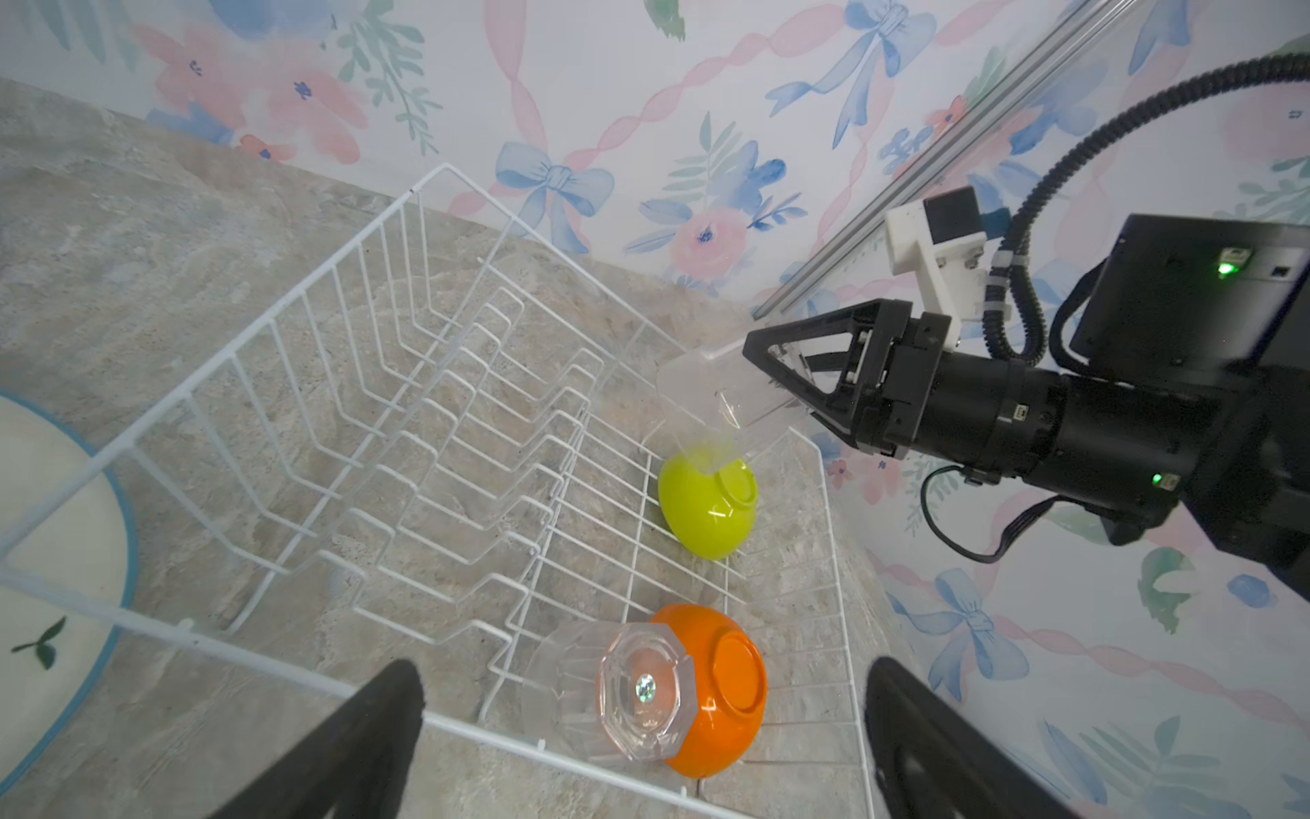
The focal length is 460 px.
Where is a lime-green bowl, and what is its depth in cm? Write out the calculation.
Pixel: (707, 504)
Edges: (659, 503), (755, 513)
Size in the image = sqrt((755 - 659)^2 + (513 - 503)^2) = 97 px
Physical size: about 9.3 cm
Depth = focal length * physical size / size in the image = 460 * 9.3 / 97 = 44.1 cm
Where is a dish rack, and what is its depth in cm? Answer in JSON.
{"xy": [389, 482], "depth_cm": 33.7}
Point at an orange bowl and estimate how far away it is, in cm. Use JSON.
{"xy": [725, 655], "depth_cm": 34.2}
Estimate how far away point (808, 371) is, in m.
0.307
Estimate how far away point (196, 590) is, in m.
0.249
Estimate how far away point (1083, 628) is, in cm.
56.8
